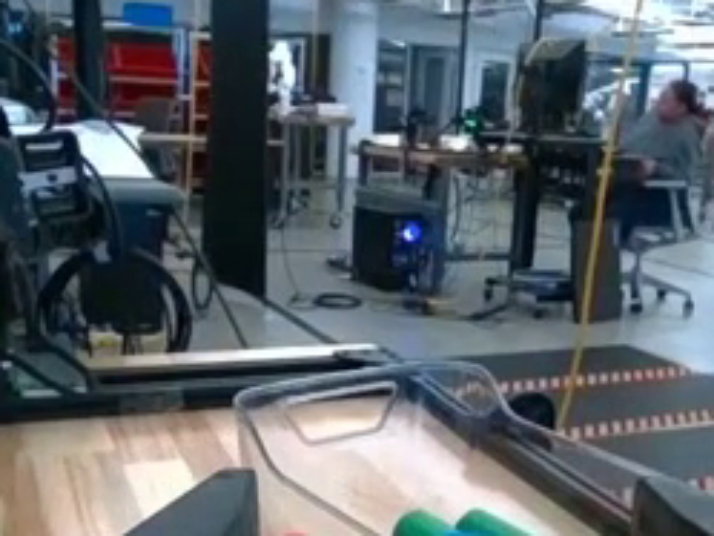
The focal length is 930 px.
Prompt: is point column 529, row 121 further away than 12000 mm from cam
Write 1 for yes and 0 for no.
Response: 0

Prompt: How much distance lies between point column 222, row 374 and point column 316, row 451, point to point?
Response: 20.7 cm

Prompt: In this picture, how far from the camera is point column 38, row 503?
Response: 57.2 cm

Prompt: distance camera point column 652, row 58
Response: 617.6 cm

